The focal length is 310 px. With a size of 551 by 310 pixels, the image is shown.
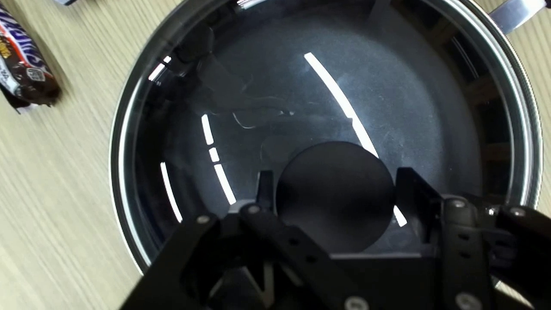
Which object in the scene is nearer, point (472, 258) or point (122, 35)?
point (472, 258)

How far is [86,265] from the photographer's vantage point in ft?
0.934

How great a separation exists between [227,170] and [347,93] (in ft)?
0.385

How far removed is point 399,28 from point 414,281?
20.5 cm

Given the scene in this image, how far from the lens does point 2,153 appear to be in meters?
0.272

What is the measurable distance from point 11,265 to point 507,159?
0.420m

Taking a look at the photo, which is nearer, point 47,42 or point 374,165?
point 374,165

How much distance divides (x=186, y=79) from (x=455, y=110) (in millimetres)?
209

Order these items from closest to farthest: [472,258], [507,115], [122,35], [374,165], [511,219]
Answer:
[472,258] < [511,219] < [374,165] < [507,115] < [122,35]

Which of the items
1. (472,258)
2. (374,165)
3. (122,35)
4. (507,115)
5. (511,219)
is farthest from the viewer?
(122,35)

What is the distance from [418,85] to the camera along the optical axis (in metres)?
0.248

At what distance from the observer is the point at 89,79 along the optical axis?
263mm

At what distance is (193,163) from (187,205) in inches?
1.37

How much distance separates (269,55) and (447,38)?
0.425 feet

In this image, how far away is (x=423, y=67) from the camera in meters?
0.243

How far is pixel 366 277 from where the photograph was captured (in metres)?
0.086

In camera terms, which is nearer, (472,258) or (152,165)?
(472,258)

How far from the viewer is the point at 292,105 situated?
0.259 meters

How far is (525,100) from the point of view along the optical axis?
201 mm

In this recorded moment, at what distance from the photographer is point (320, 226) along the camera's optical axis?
14.9 cm

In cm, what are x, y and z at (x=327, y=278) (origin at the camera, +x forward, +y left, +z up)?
(7.6, -1.2, -3.1)

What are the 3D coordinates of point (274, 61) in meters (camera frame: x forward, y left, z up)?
(0.253, 0.003, 0.072)

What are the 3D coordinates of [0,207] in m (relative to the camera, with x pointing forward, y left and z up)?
(0.279, 0.246, -0.050)
